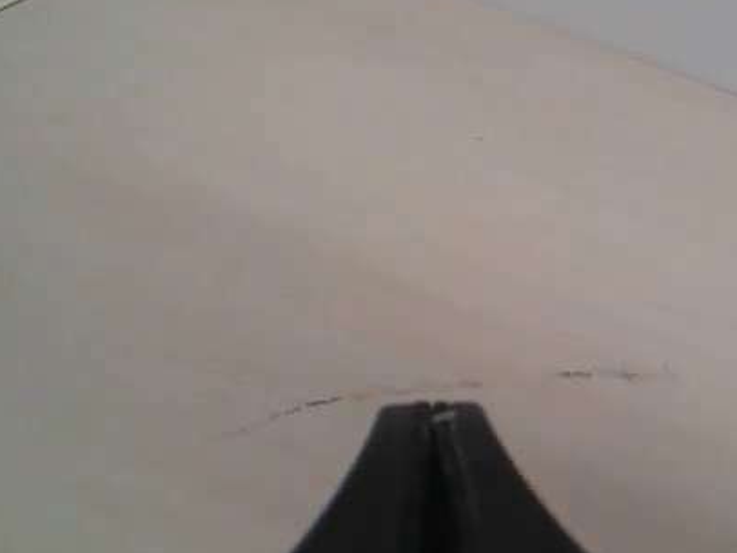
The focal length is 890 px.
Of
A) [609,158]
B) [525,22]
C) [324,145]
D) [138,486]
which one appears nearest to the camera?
[138,486]

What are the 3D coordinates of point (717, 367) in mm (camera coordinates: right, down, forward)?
(162, 42, 409)

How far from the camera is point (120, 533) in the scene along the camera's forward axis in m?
0.29

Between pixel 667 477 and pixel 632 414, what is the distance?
0.105 feet

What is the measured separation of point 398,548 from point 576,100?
0.54 m

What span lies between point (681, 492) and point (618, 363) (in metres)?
0.07

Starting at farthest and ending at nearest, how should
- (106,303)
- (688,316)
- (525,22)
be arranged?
(525,22) → (688,316) → (106,303)

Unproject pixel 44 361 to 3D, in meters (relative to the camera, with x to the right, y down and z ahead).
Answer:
(-0.118, 0.031, 0.338)

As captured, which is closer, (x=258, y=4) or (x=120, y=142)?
(x=120, y=142)

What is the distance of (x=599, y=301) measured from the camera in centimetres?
42.7

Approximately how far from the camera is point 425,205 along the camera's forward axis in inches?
17.94

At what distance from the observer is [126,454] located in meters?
0.32

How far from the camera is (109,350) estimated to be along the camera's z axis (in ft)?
1.14

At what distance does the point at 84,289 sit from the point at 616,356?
9.05 inches

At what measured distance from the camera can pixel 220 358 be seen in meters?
0.35

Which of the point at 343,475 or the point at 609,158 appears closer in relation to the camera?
the point at 343,475

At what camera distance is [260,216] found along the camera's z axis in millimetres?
422

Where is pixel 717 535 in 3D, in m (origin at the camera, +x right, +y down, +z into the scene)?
(0.132, 0.097, 0.337)

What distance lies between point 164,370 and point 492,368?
134mm

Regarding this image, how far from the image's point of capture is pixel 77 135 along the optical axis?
441 millimetres

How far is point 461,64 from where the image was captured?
584 mm

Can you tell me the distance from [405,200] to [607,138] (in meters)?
0.17
